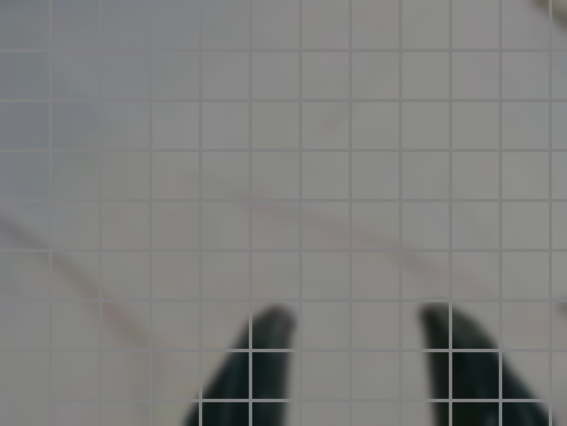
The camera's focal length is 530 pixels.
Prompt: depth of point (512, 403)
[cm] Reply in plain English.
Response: Estimated at 7 cm.

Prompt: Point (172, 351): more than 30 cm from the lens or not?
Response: yep

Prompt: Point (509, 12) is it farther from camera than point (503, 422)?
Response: yep

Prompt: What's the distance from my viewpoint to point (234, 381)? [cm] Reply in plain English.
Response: Its depth is about 8 cm.

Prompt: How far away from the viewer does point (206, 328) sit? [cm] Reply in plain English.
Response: Estimated at 45 cm.

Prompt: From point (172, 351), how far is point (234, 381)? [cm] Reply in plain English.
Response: Looks like 38 cm.

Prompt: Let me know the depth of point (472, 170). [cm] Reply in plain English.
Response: It's roughly 57 cm from the lens.

